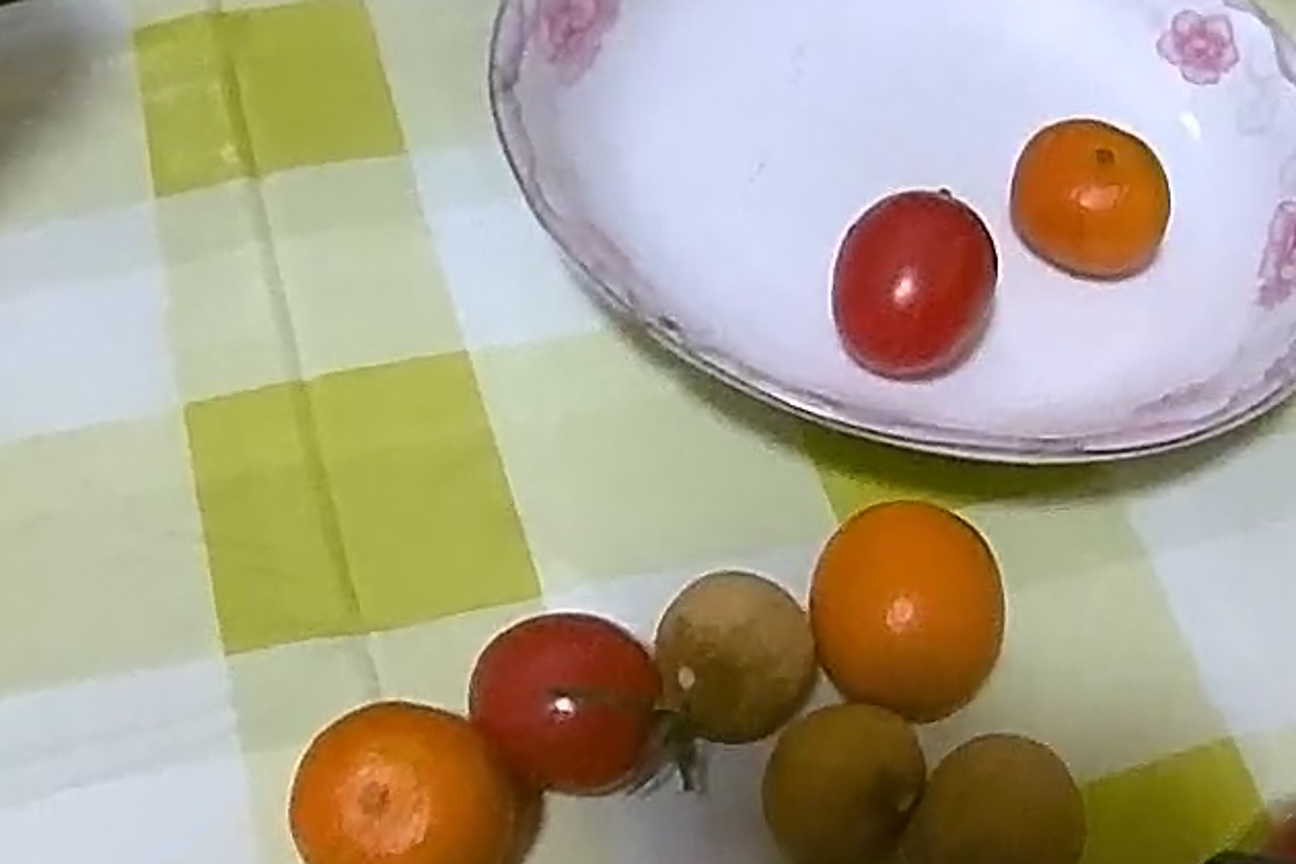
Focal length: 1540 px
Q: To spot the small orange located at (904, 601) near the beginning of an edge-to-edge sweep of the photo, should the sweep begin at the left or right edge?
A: Right.
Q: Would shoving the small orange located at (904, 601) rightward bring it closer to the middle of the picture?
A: No.
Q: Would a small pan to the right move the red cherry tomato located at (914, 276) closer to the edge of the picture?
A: No.
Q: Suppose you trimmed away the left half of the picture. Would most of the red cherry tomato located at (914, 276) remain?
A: Yes.
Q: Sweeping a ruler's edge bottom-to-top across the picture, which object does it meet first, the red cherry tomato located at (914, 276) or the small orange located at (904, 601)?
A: The small orange.
